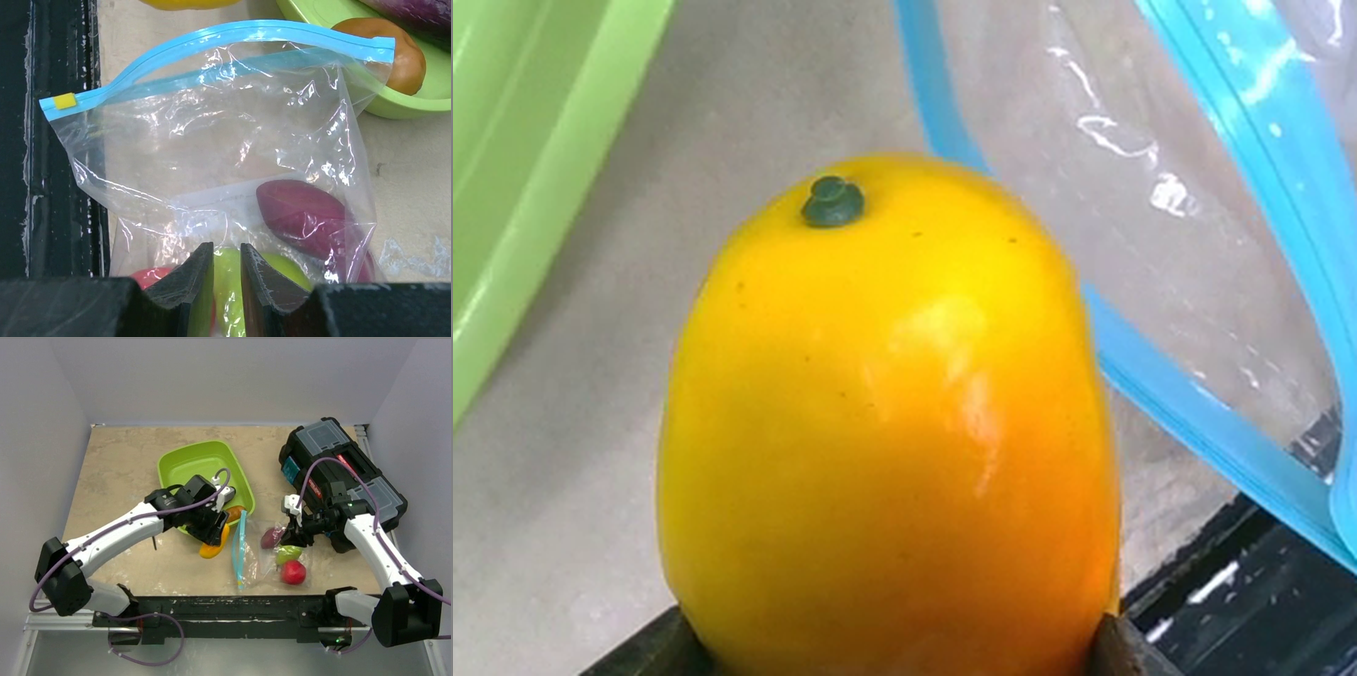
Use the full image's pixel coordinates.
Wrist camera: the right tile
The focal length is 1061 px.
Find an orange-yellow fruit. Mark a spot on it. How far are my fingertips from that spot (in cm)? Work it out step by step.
Where the fingertips would meet: at (904, 630), depth ≈ 14.8 cm
Orange-yellow fruit: at (885, 478), depth ≈ 11.5 cm
Forward = object depth - fingertip depth = 11.5 - 14.8 = -3.3 cm
Right of the fingertips ≈ 0.0 cm
Down from the fingertips ≈ -2.2 cm
Distance = sqrt(forward^2 + right^2 + down^2) = sqrt((-3.3)^2 + 0.0^2 + (-2.2)^2) = 4.0 cm
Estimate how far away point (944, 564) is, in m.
0.120
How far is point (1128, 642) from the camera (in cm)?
12.7
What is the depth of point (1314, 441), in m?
0.311
